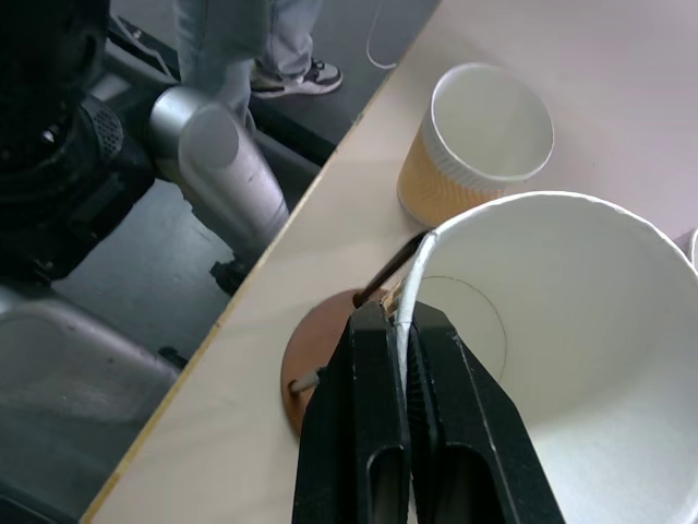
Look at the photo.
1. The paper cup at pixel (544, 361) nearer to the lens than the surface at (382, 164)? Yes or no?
yes
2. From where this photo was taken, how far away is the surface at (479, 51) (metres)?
0.359 m
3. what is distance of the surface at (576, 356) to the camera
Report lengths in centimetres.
13.0 cm
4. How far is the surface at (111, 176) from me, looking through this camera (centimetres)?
32.8 cm
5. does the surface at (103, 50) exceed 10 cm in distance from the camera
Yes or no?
yes
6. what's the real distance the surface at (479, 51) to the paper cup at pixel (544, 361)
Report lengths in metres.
0.307 m
